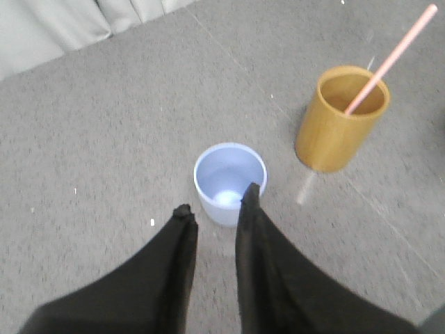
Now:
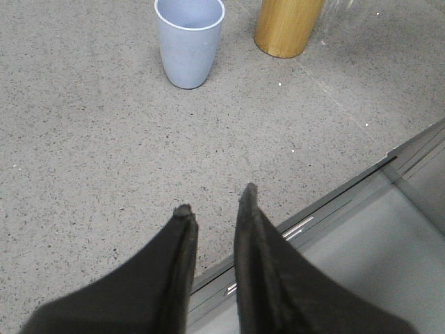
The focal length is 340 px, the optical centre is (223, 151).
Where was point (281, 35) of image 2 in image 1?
[326, 158]
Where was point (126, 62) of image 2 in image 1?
[168, 200]
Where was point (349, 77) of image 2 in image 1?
[404, 190]
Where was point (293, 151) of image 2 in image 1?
hidden
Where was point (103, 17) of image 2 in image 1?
[141, 144]
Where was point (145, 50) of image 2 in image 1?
[185, 181]
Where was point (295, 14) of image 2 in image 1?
[341, 144]
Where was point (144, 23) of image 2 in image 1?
[182, 145]
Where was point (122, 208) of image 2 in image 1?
out of view
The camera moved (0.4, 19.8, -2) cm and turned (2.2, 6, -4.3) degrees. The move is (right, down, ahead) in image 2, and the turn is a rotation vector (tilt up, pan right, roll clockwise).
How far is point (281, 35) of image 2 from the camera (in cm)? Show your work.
Same point in image 1: (326, 158)
Lens distortion: small
With the camera's turn undone = (326, 158) rotated by (-2.2, -6, 4.3) degrees = (287, 177)
Parallax in y = 177 − 35 = 142 px
Pixels from centre = 177 − 151 = 26 px
Depth = (focal length × move down − pixels from centre × move ahead) ÷ parallax = (340 × 19.8 − 26 × (-2)) ÷ 142 = (6732 − (-52)) ÷ 142 = 6784 ÷ 142 = 47.8 cm
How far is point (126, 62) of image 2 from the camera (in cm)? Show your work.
Same point in image 1: (168, 200)
Lens distortion: small
With the camera's turn undone = (168, 200) rotated by (-2.2, -6, 4.3) degrees = (126, 209)
Parallax in y = 209 − 62 = 147 px
Pixels from centre = 209 − 151 = 58 px
Depth = (focal length × move down − pixels from centre × move ahead) ÷ parallax = (340 × 19.8 − 58 × (-2)) ÷ 147 = (6732 − (-116)) ÷ 147 = 6848 ÷ 147 = 46.6 cm
